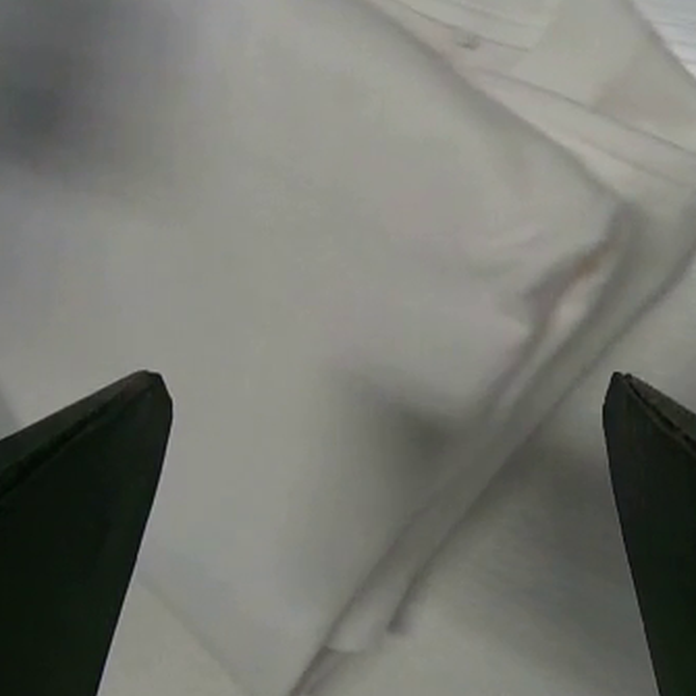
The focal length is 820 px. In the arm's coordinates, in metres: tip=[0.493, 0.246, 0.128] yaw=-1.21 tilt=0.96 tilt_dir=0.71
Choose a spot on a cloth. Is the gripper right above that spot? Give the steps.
Cloth: pixel (370, 248)
Spot straight below the gripper: (559, 355)
Error right in the image ≈ -0.065 m
Error up in the image ≈ 0.033 m
Image right, in the arm's axes = (cos(yaw), sin(yaw)) = (cos(-1.21), sin(-1.21)) = (0.353, -0.936)
Image up, in the arm's axes = (-sin(yaw), cos(yaw)) = (0.936, 0.353)
Move = error right × image right + error up × image up = -0.065 × (0.353, -0.936) + 0.033 × (0.936, 0.353) = (0.008, 0.072) m
New position = tip + move = (0.493, 0.246) + (0.008, 0.072) = (0.501, 0.318) m
Length of the move = √(0.008² + 0.072²) = 0.072 m
Lined up (within 0.02 m)? 0.072 ≥ 0.02, so no
